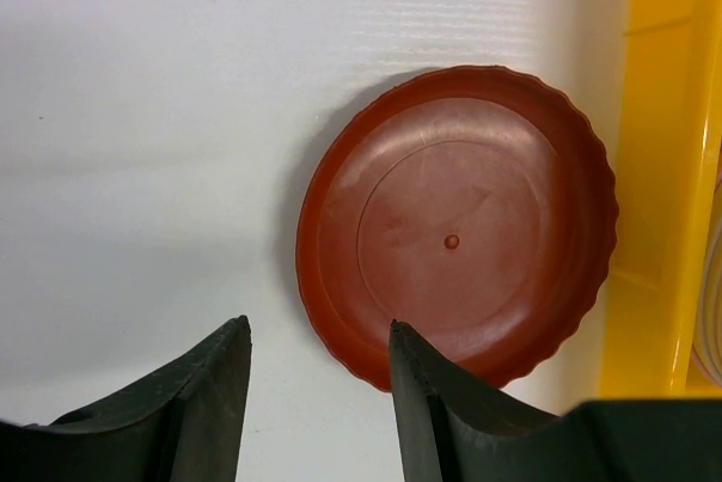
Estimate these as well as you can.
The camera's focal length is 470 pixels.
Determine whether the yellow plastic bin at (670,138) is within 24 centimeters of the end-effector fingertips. yes
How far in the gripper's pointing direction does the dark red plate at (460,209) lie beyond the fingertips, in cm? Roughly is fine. 10 centimeters
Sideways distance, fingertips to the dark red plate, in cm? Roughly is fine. right by 7 centimeters
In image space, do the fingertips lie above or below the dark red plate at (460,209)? below
